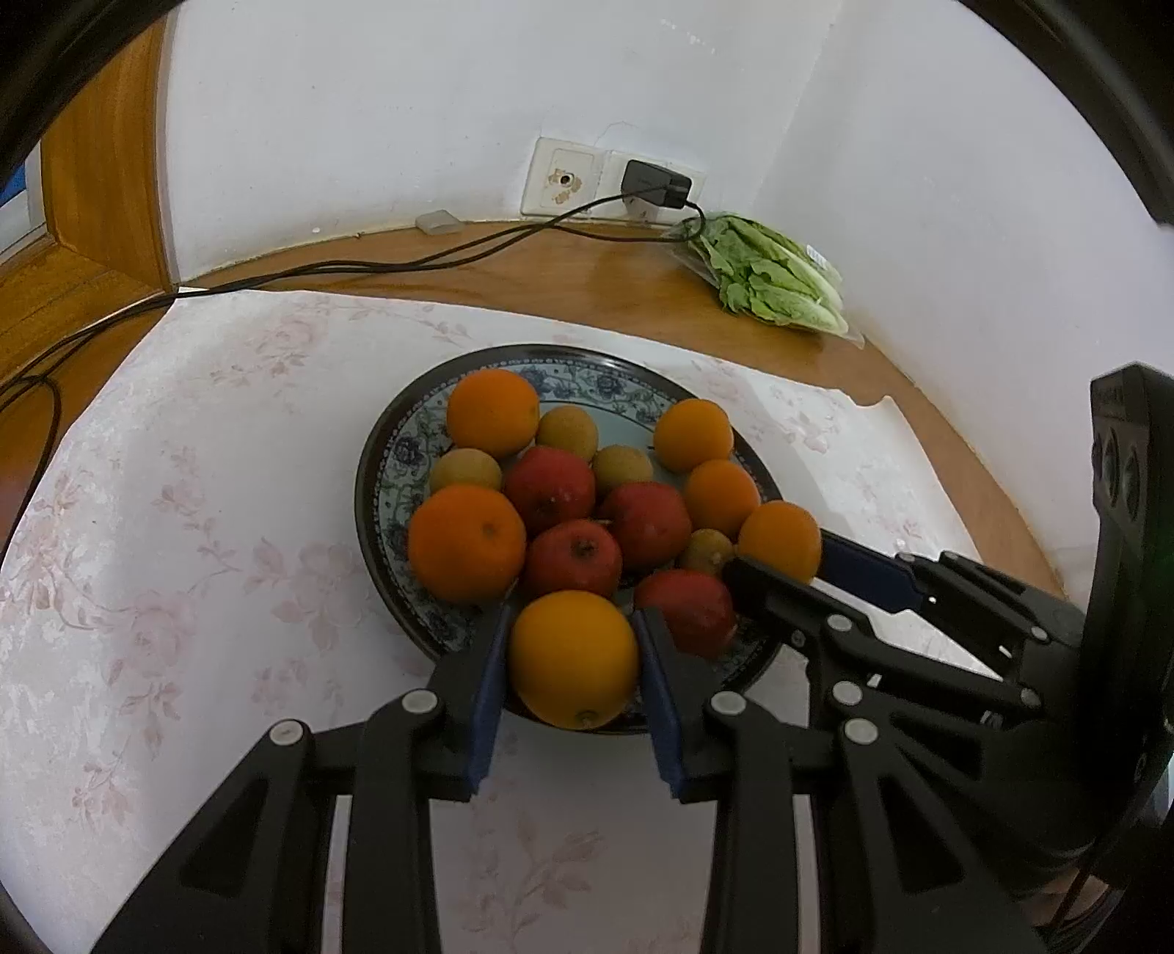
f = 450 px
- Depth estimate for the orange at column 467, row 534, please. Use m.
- around 0.120 m
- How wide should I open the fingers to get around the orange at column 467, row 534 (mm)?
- around 33 mm
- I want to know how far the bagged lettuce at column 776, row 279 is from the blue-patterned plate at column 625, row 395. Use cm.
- around 28.9 cm
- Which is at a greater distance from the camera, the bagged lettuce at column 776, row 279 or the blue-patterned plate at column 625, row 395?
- the bagged lettuce
